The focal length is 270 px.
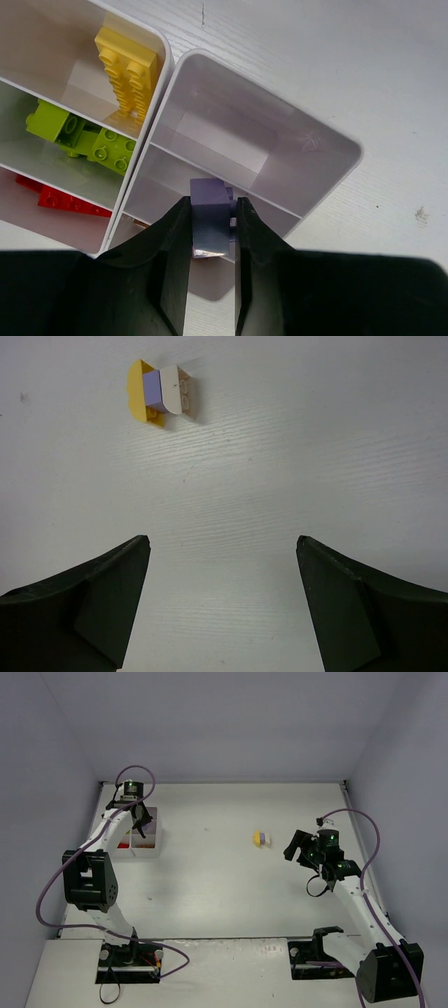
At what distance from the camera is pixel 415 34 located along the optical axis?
0.248 metres

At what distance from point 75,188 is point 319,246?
0.758ft

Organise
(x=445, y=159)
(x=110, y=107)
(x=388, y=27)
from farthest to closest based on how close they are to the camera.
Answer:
(x=445, y=159) > (x=388, y=27) > (x=110, y=107)

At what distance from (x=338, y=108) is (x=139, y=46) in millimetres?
189

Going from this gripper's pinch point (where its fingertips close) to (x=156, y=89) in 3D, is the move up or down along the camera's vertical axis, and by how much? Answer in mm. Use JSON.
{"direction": "up", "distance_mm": 53}

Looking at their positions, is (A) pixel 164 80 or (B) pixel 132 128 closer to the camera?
(A) pixel 164 80

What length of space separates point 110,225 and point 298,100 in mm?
190

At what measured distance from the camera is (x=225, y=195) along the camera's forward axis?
0.142 meters

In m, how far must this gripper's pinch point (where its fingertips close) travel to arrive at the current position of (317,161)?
0.069

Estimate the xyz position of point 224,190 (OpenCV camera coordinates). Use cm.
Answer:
(0.2, 1.0, 14.8)

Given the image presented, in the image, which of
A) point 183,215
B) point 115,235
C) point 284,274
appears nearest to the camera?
point 284,274

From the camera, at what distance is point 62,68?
21.4cm

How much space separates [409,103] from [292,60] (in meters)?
0.123

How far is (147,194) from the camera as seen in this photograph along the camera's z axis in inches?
8.25

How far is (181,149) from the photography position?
18.9 cm

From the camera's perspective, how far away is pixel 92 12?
12.3cm

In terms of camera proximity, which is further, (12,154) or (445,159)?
(445,159)

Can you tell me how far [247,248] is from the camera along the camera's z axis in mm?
81

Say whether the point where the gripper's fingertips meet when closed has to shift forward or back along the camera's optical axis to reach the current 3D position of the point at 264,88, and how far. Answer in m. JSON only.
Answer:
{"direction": "back", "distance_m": 0.033}

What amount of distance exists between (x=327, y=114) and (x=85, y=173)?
215mm

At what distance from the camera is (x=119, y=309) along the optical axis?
0.054 metres

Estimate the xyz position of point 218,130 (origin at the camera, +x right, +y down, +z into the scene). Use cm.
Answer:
(-0.3, -3.8, 24.9)

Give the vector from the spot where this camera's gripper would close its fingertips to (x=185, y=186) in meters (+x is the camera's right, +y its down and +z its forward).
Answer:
(-0.027, -0.004, 0.106)

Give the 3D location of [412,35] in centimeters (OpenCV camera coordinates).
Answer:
(17.5, -12.6, 24.8)

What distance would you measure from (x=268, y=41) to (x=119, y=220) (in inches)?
7.56

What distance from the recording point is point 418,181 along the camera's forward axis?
10.86 inches

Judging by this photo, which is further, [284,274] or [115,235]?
[115,235]
